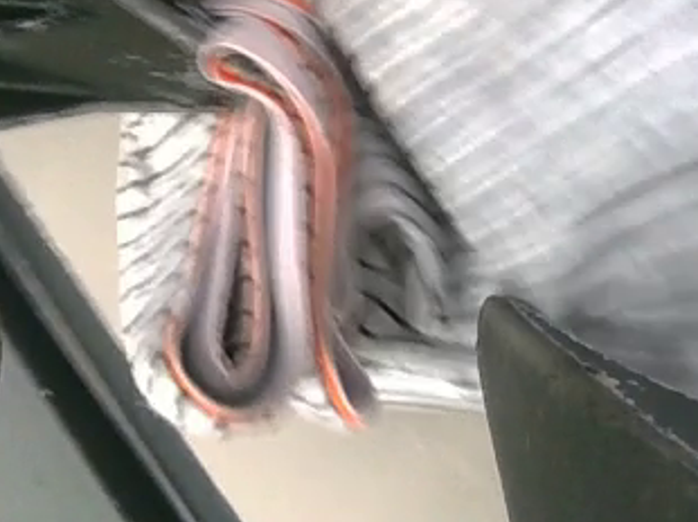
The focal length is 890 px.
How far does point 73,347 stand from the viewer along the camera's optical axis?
0.852ft

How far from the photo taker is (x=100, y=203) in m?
0.214

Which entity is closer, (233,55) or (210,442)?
(233,55)

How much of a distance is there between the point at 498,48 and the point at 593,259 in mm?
38

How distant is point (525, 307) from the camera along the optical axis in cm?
13.8

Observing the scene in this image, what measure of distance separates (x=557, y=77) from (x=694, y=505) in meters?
0.076

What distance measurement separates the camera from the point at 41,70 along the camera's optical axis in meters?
0.145

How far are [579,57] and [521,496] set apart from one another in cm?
6.6

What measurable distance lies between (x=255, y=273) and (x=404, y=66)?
0.043m

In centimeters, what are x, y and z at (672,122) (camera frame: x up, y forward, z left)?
(2.1, 13.5, -4.8)

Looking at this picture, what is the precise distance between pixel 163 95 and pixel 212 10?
0.017 metres

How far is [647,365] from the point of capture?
15.2cm

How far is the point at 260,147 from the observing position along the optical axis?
0.485 ft

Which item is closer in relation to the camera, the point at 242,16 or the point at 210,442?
the point at 242,16

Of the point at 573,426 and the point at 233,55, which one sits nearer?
the point at 573,426

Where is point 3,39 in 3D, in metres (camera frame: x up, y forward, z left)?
(0.036, 0.137, 0.056)

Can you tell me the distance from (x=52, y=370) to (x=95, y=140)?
0.269ft

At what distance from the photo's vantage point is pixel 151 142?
0.561 ft

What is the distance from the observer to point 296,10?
0.149m

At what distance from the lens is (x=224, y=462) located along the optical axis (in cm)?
22.1

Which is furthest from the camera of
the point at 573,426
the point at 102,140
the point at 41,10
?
the point at 102,140

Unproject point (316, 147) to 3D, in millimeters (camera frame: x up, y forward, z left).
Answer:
(19, 143, 6)

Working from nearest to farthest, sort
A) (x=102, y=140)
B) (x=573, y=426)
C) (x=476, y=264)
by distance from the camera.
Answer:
(x=573, y=426), (x=476, y=264), (x=102, y=140)
